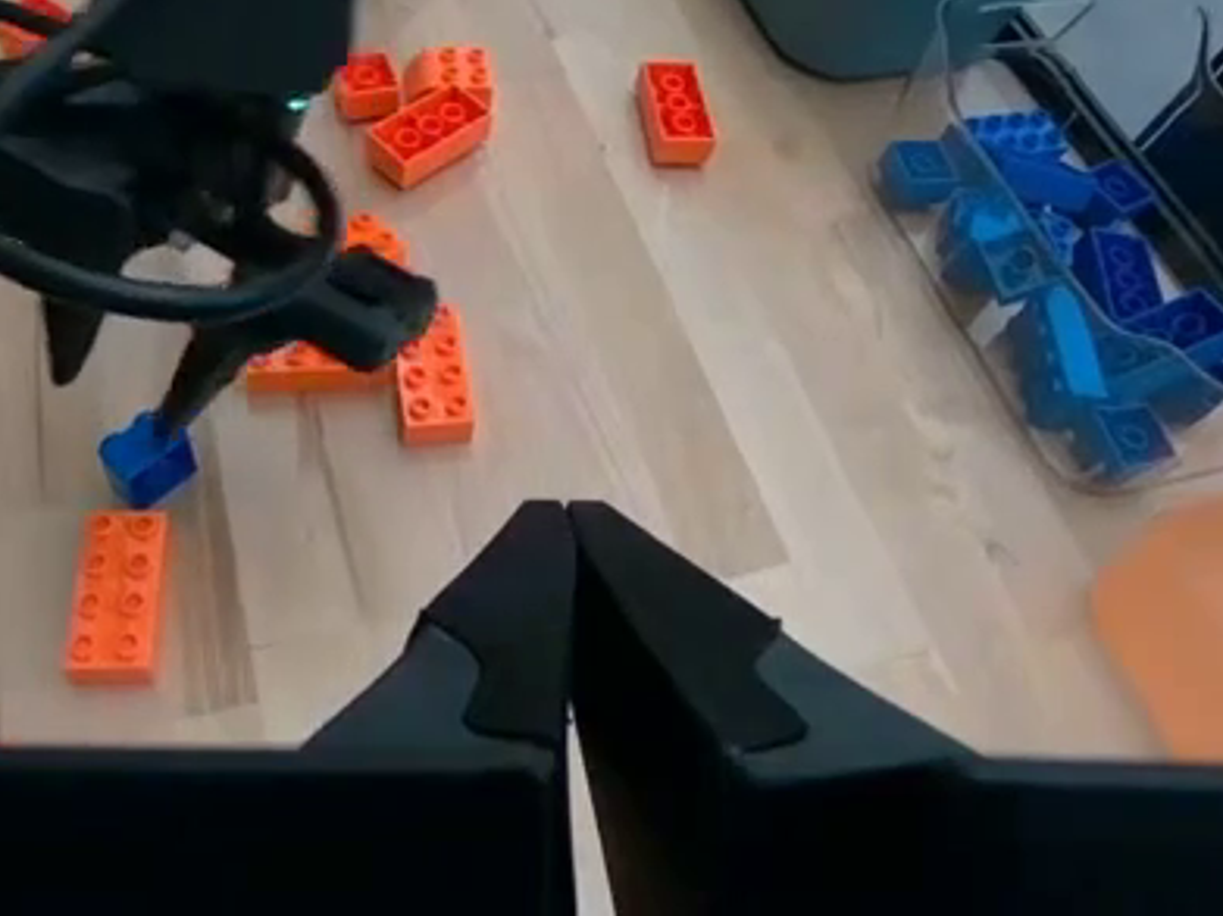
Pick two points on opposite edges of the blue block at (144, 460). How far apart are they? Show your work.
Physical span ~ 3.5 cm
Opposite edges: (112, 483), (187, 431)
Span in pixels = sqrt((187 - 112)**2 + (483 - 431)**2) = 91 px
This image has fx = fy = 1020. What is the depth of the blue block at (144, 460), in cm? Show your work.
Distance = focal length * physical span / span in pixels = 1020 * 3.5 / 91 = 39.2 cm
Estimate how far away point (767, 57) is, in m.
0.637
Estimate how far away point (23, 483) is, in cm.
42.8
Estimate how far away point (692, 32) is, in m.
0.642
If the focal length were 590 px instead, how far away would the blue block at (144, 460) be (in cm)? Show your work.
Distance = focal length * physical span / span in pixels = 590 * 3.5 / 91 = 22.7 cm
